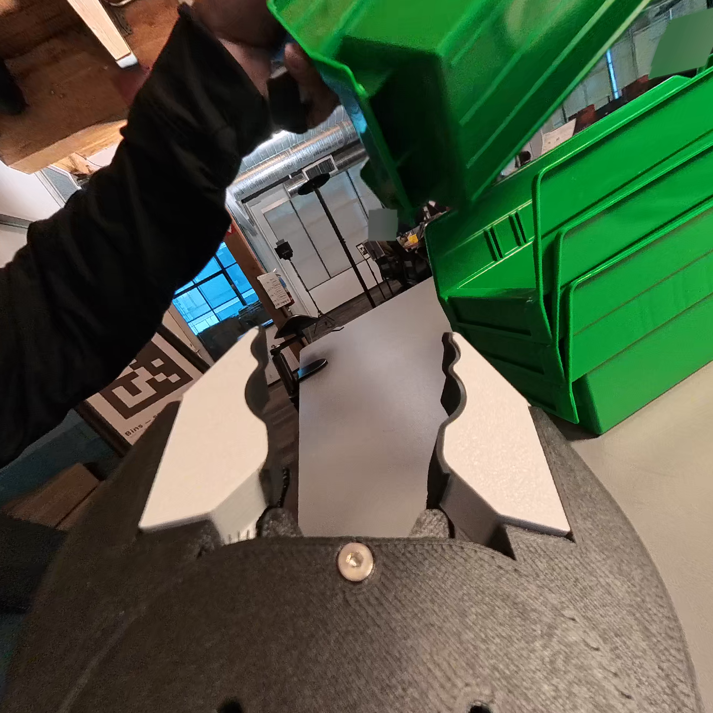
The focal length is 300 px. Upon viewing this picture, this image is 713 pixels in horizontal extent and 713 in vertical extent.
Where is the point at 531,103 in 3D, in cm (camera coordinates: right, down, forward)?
(7.8, -11.3, 13.4)

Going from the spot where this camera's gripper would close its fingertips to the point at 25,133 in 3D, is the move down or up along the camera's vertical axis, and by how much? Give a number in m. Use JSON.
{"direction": "up", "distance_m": 1.753}

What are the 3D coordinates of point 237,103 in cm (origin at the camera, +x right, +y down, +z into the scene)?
(-8.7, -18.5, 21.9)

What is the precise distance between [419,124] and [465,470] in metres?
0.14

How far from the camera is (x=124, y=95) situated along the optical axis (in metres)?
2.43

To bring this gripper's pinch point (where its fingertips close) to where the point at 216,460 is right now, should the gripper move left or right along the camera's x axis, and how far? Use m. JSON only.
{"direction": "left", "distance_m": 0.032}

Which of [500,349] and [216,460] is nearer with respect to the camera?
[216,460]

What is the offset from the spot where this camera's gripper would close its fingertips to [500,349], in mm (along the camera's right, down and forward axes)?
(98, 10, 48)

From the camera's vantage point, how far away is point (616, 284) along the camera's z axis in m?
0.15

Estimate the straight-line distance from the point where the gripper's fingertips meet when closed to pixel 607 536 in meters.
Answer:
0.12

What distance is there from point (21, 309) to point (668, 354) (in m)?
0.49

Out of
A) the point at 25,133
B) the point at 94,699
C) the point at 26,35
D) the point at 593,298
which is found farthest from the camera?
the point at 25,133

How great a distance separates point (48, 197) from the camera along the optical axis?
2679 millimetres

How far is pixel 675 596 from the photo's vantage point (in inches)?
4.34

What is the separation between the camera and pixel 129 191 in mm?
243

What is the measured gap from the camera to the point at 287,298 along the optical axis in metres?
2.80

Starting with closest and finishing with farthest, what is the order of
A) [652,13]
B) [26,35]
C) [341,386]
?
[341,386], [26,35], [652,13]

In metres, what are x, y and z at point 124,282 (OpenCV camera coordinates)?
(-0.213, -0.068, 0.275)

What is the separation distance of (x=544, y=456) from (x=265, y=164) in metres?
5.74

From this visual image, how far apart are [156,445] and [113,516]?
18 mm

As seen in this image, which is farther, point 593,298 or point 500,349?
point 500,349

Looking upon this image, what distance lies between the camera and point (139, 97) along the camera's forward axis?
0.22m

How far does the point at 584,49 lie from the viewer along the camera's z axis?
0.13m

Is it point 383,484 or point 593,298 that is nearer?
point 593,298

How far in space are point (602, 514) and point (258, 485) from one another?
0.244 ft

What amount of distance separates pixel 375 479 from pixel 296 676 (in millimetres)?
211

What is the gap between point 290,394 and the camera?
2.077ft
